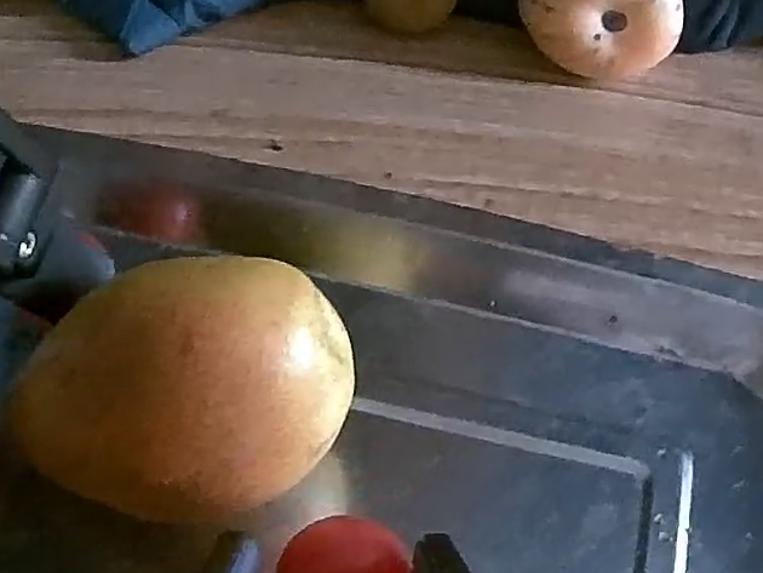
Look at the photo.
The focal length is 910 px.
Query: If air were blown at the metal tray located at x=632, y=431 from the outside inward toward the photo's middle, which way would the metal tray located at x=632, y=431 be pushed, right or left?
Result: Left.
Query: Suppose the image is mirrored across its vertical midline. Is the metal tray located at x=632, y=431 then left or right of centre?
Result: Left.
